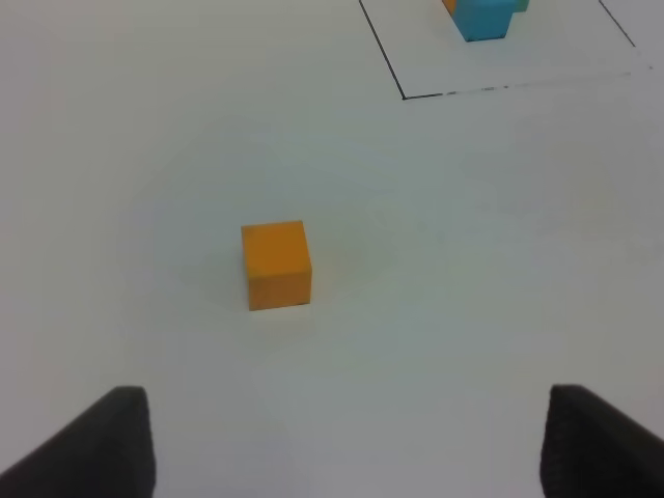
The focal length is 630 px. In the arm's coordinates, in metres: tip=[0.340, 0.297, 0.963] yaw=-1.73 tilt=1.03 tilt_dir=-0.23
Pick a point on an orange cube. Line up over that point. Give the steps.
Orange cube: pixel (277, 265)
Spot straight below the gripper: below the image
Error right in the image ≈ -0.017 m
Error up in the image ≈ 0.165 m
Image right, in the arm's axes = (cos(yaw), sin(yaw)) = (cos(-1.73), sin(-1.73)) = (-0.159, -0.987)
Image up, in the arm's axes = (-sin(yaw), cos(yaw)) = (0.987, -0.159)
Move = error right × image right + error up × image up = -0.017 × (-0.159, -0.987) + 0.165 × (0.987, -0.159) = (0.166, -0.009) m
New position = tip + move = (0.340, 0.297) + (0.166, -0.009) = (0.506, 0.288) m
Distance to move = √(0.166² + (-0.009)²) = 0.166 m
Lined up before moving (within 0.02 m)? 0.166 ≥ 0.02, so no
